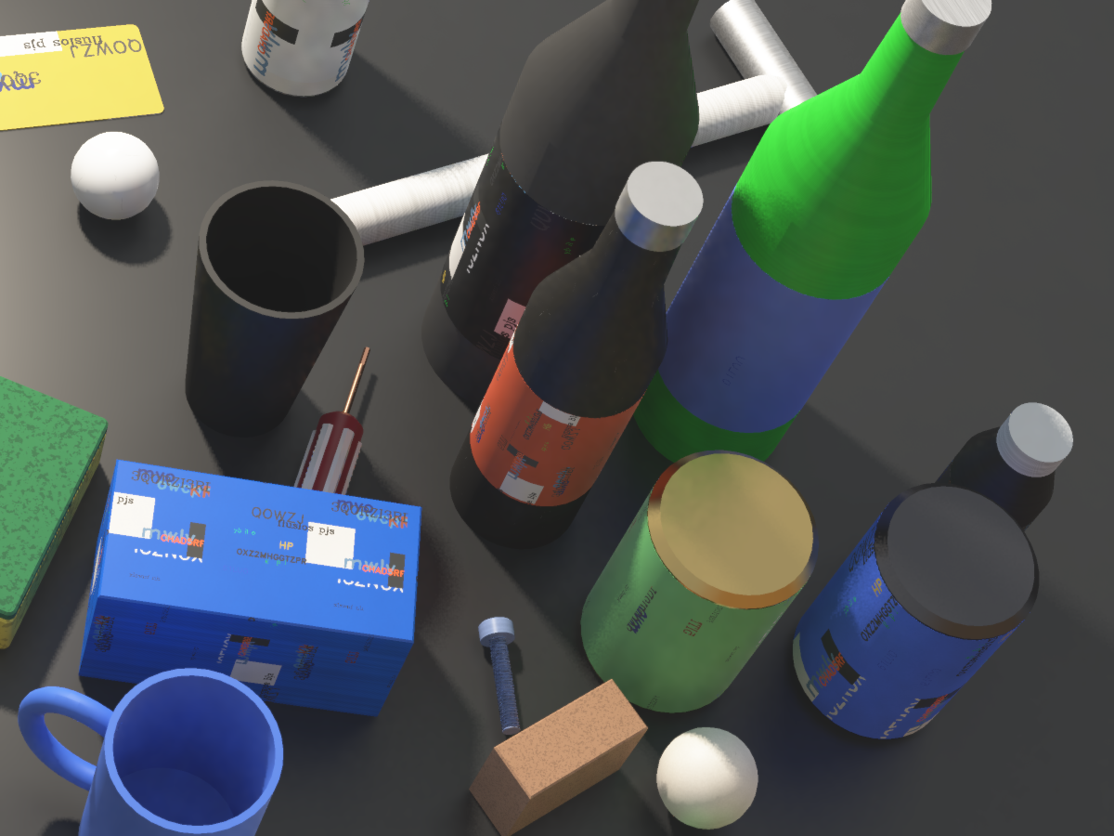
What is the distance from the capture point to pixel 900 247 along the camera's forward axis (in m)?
1.04

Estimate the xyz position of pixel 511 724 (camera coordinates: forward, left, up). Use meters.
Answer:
(1.072, 0.019, -0.130)

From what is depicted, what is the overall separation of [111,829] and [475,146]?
1.413 ft

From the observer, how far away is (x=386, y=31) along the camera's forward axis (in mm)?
1266

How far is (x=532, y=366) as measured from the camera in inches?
40.42

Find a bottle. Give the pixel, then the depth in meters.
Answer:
(576, 369), 1.012 meters

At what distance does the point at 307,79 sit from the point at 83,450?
0.25 meters

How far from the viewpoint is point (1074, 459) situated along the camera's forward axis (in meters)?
1.24

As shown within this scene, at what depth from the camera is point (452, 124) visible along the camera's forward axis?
1.25 metres

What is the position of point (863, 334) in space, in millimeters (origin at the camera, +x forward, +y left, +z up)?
(1246, -151, 41)

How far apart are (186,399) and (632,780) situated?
0.26 m

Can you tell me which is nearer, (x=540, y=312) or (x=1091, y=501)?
(x=540, y=312)

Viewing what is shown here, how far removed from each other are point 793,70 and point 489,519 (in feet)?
1.05

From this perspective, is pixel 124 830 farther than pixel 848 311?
No

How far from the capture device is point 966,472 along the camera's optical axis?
1.11m

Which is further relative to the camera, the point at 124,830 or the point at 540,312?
the point at 540,312

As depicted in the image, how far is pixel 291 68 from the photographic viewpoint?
1206 mm

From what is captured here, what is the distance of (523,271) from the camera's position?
3.535ft
